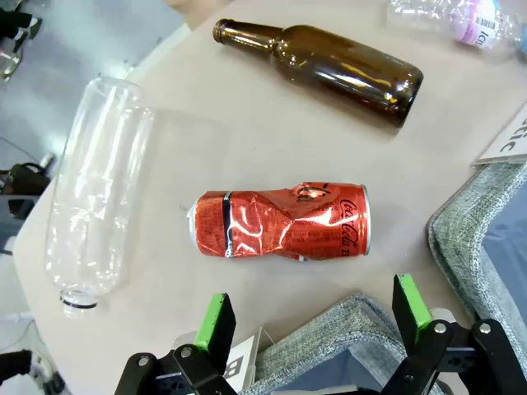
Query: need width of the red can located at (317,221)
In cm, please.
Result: 4.6 centimeters, roughly.
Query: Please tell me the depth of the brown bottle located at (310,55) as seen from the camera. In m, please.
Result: Roughly 0.209 meters from the viewpoint.
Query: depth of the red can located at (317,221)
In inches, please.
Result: Roughly 7.6 inches from the viewpoint.
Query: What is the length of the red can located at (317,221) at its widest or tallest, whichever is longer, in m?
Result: close to 0.127 meters
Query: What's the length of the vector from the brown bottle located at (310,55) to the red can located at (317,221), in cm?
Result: Approximately 13.0 centimeters.
